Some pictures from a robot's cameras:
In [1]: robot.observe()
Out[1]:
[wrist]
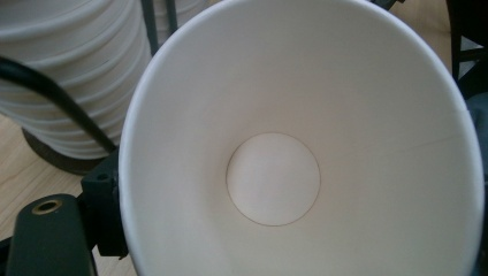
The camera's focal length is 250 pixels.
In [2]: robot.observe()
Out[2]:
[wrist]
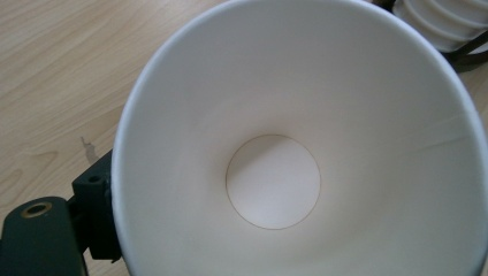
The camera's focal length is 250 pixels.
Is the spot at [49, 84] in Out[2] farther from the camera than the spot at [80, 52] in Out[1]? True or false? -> True.
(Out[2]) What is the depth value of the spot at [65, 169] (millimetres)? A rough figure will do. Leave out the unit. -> 174
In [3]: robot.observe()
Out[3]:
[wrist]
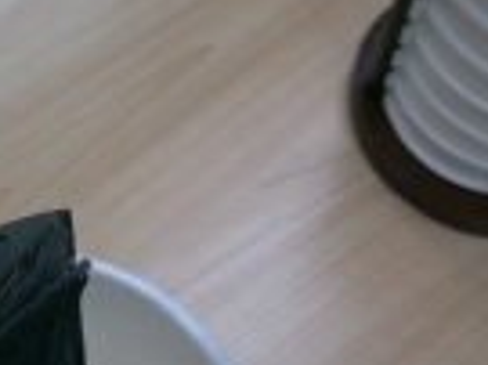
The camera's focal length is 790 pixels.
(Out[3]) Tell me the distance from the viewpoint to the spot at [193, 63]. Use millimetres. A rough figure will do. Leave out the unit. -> 301
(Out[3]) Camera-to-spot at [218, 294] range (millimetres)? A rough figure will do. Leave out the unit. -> 256
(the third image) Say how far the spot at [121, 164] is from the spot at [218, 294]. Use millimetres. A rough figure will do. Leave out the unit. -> 59
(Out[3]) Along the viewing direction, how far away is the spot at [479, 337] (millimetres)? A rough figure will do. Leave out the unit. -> 251
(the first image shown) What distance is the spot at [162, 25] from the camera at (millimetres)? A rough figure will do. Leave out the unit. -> 191
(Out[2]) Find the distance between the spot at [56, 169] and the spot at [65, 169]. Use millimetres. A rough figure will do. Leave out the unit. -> 6
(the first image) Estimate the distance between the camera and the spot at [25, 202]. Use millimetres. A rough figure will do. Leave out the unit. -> 167
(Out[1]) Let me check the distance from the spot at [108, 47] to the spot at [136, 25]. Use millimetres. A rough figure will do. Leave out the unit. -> 23
